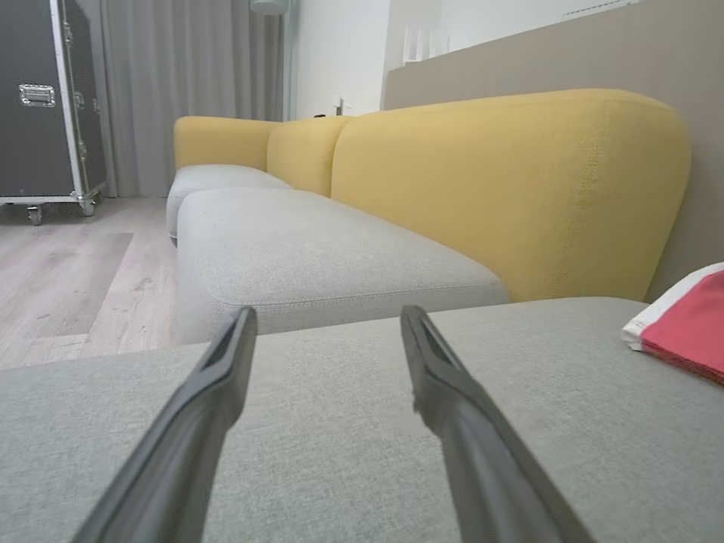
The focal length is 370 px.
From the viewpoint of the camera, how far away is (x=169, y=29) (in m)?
2.79

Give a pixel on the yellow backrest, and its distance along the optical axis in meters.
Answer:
(507,196), 0.754 meters

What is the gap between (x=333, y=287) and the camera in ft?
1.78

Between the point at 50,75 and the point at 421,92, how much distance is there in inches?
73.22

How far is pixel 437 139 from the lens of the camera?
951 mm

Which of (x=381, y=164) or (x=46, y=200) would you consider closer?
(x=381, y=164)

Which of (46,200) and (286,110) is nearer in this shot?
(46,200)

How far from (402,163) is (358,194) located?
0.29m

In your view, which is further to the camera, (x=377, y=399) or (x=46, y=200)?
(x=46, y=200)

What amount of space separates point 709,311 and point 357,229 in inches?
22.90

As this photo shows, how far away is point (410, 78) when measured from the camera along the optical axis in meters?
1.59

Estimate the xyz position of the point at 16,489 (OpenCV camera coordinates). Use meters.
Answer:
(-0.158, 0.100, 0.145)

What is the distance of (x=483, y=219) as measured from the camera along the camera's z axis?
0.81m

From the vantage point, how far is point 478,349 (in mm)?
325

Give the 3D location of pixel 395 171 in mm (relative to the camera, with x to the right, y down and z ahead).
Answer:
(98, -297, 1127)

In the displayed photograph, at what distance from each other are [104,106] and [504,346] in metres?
3.46

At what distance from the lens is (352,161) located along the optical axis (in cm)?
139.5

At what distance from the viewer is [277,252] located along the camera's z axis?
609mm
